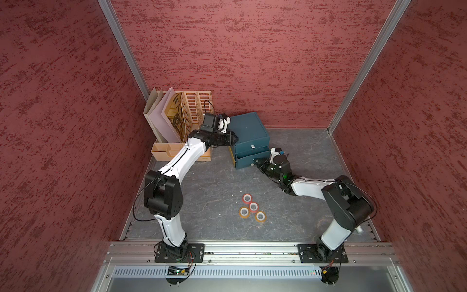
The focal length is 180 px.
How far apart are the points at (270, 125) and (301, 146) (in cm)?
26.2
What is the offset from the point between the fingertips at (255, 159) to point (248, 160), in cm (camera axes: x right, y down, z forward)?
-3.6, 0.3, -2.1
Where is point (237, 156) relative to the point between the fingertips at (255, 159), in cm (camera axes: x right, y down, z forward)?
-9.0, -1.8, -1.8
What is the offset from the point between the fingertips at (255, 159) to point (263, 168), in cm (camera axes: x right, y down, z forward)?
3.2, 3.5, -9.5
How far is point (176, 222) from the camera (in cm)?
58.7
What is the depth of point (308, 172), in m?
1.021
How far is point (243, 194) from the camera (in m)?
0.923
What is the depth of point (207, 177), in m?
0.994
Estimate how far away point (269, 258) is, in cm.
74.7
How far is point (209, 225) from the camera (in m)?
0.833
